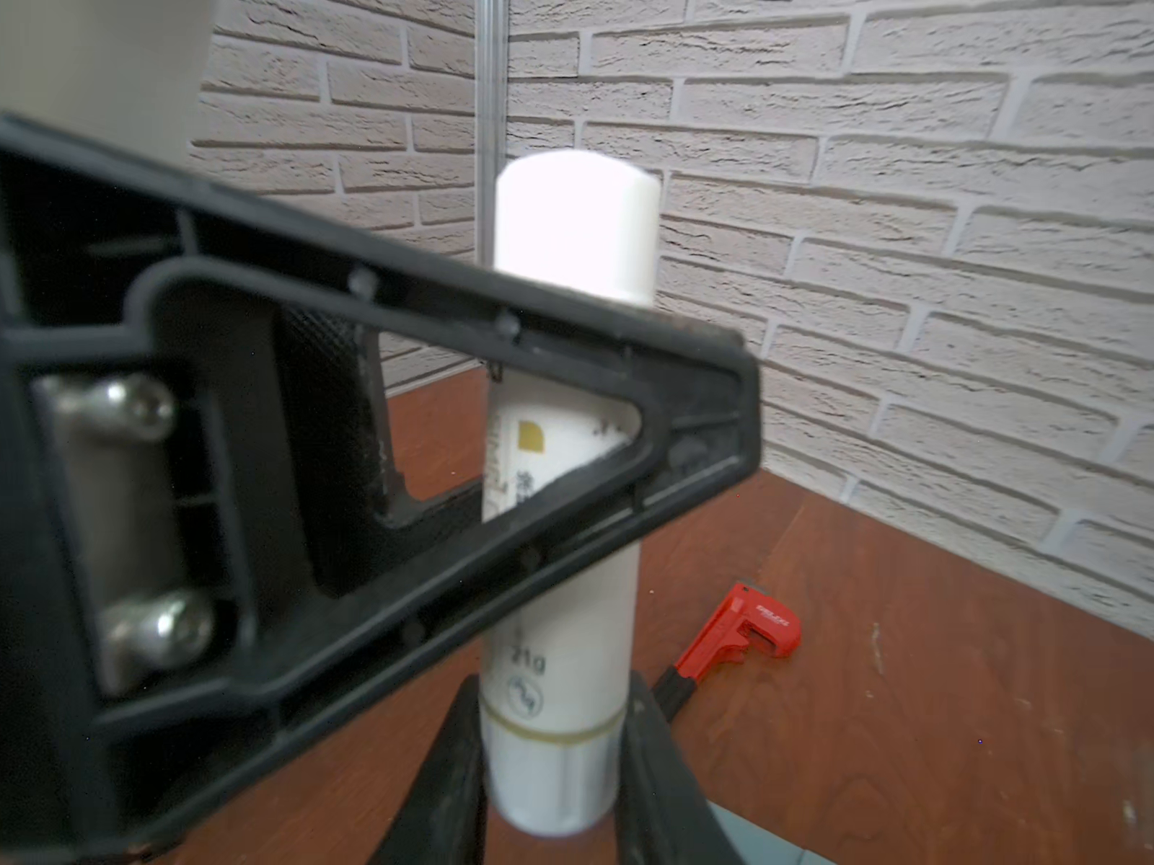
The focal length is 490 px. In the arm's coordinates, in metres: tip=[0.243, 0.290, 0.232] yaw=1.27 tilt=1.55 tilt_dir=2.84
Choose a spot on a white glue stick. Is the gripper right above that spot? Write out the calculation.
White glue stick: pixel (572, 224)
Going straight down, the gripper lands at: (544, 699)
Offset right in the image ≈ 0.001 m
Offset up in the image ≈ 0.006 m
Image right, in the arm's axes = (cos(yaw), sin(yaw)) = (cos(1.27), sin(1.27)) = (0.296, 0.955)
Image up, in the arm's axes = (-sin(yaw), cos(yaw)) = (-0.955, 0.296)
Move = offset right × image right + offset up × image up = 0.001 × (0.296, 0.955) + 0.006 × (-0.955, 0.296) = (-0.005, 0.003) m
Target = tip + move = (0.243, 0.290) + (-0.005, 0.003) = (0.238, 0.293) m
Distance to move = √((-0.005)² + 0.003²) = 0.006 m
Lined up (within 0.02 m)? 0.006 < 0.02, so yes
